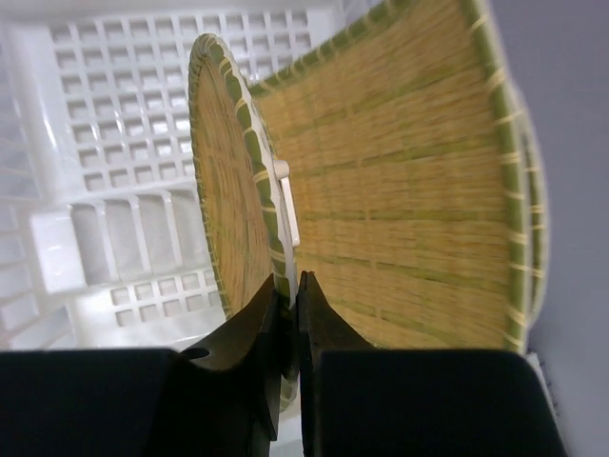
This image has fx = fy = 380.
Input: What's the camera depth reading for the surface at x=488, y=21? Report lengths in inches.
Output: ~5.6 inches.
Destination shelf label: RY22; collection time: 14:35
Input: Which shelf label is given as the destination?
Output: The destination shelf label is RY22.
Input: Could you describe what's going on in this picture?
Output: A black gripper reaches in from the bottom of the view, with a woven, tan, plate-like item between its fingers. Another woven piece with a green-toned rim fills much of the right side, and a white plastic rack with a grid of openings sits behind on the left.
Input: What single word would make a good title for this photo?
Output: Woven
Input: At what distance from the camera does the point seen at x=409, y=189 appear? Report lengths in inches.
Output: ~7.8 inches.
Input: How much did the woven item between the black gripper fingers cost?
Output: Can't tell from the photo.
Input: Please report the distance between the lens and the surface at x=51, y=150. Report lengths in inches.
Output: ~12.0 inches.
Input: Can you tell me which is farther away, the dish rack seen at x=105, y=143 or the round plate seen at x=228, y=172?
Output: The dish rack.
